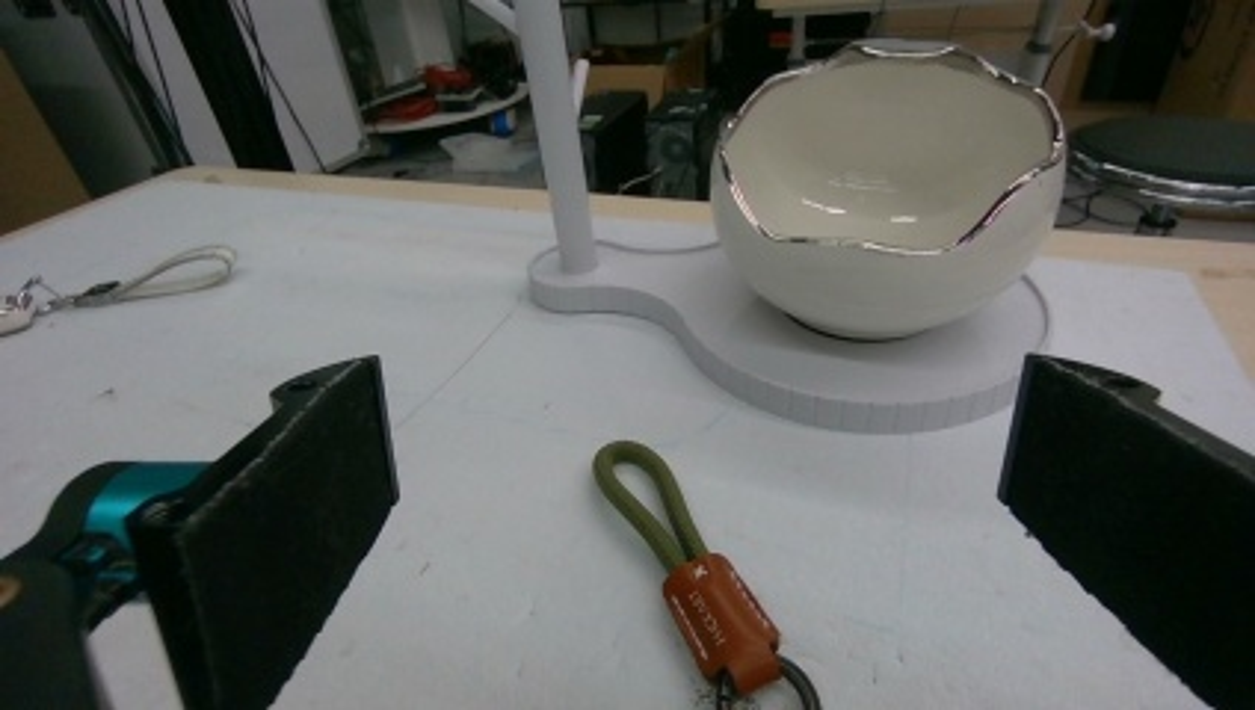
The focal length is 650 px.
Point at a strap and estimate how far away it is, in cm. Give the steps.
Location: (697, 584)
Endpoints: (667, 604), (730, 565)
Size in the image = sqrt((730 - 667)^2 + (604 - 565)^2) = 74 px
Actual size ≈ 2.2 cm
Distance = focal length * actual size / size in the image = 650 * 2.2 / 74 = 19.3 cm
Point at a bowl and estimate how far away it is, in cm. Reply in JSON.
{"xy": [889, 190], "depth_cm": 31.4}
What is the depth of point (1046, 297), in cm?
31.7
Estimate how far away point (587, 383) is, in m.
0.291
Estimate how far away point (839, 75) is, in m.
0.287
